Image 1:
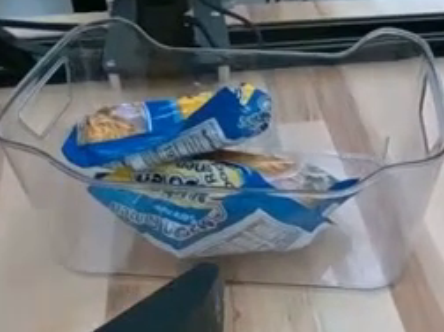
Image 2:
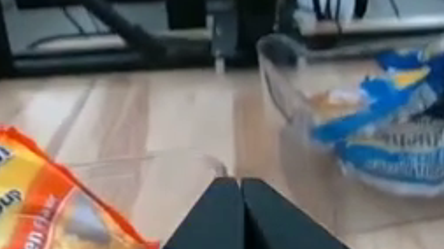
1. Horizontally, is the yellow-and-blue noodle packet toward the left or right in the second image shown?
right
